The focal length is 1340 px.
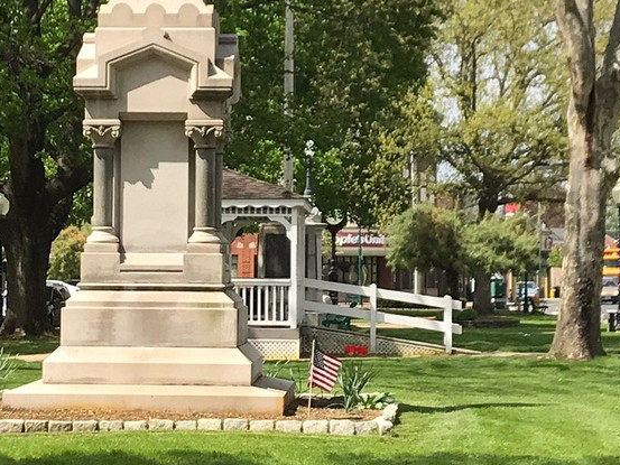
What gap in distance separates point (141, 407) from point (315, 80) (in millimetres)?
21456

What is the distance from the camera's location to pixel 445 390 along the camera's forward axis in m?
19.5

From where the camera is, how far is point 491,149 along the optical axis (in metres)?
51.0

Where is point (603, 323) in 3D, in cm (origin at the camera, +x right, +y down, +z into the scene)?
(1172, 364, 5448)

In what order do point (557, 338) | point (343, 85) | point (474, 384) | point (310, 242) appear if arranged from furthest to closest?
point (310, 242) → point (343, 85) → point (557, 338) → point (474, 384)

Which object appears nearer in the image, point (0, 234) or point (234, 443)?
point (234, 443)

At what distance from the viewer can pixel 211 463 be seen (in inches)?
451

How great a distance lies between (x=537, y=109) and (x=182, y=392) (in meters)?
37.4

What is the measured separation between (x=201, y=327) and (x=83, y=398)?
5.23 ft

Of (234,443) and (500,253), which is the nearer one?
(234,443)

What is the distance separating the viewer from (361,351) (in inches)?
1238

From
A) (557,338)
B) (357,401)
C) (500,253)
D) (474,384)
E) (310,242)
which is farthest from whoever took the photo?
(500,253)

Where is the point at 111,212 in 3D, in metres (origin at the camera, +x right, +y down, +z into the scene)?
(-2.37, -0.24, 15.86)

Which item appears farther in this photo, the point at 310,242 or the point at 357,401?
the point at 310,242

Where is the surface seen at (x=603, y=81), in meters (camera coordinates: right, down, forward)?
(5.64, -2.91, 26.27)

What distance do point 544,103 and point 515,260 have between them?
234 inches

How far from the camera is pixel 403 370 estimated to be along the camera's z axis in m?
23.8

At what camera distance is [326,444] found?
12976 millimetres

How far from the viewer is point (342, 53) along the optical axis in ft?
108

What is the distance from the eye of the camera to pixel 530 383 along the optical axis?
21144 mm

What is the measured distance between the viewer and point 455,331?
31689mm

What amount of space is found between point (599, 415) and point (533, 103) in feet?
117

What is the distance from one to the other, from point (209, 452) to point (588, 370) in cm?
1347
